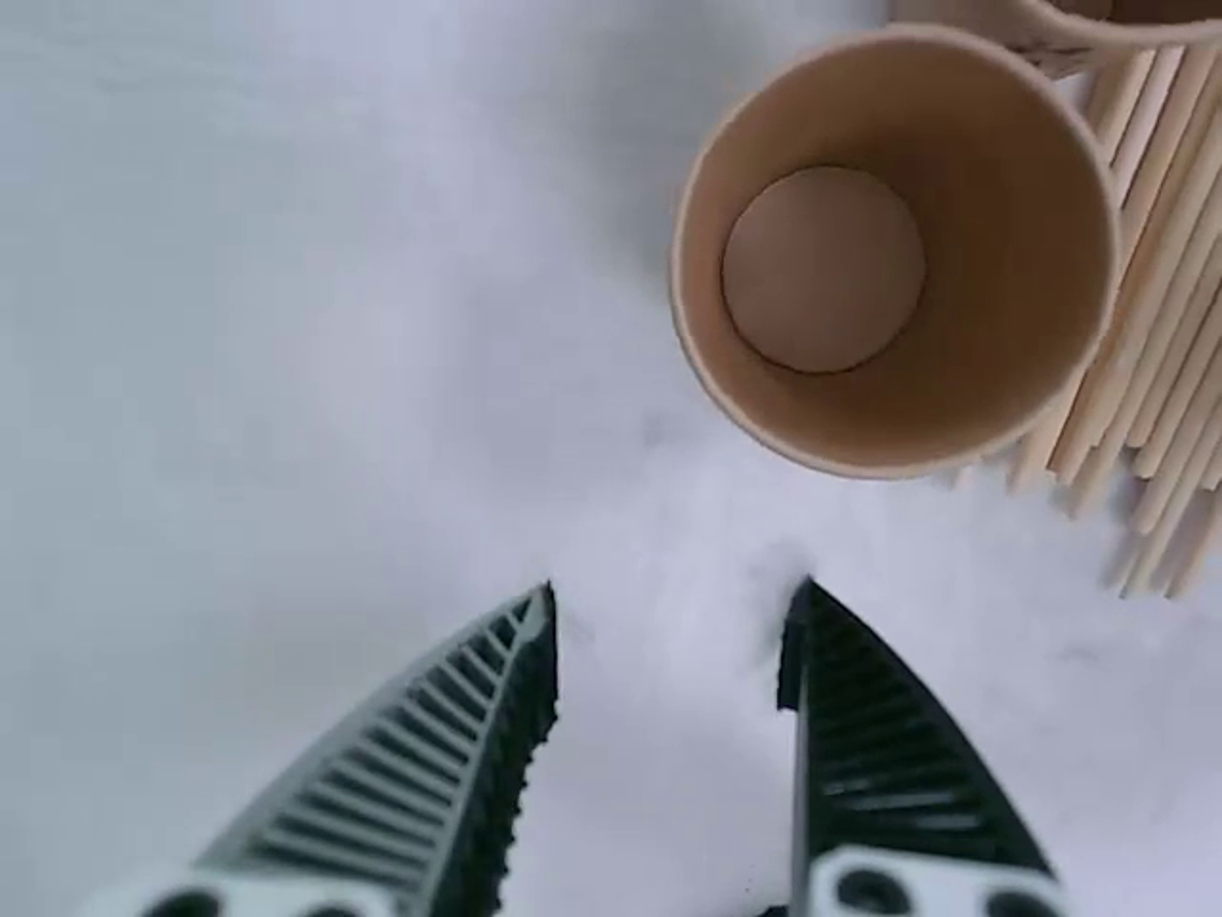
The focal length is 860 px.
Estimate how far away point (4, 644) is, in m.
0.279
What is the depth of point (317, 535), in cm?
26.2
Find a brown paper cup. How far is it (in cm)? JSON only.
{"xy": [923, 109], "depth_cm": 16.5}
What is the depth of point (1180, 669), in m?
0.244
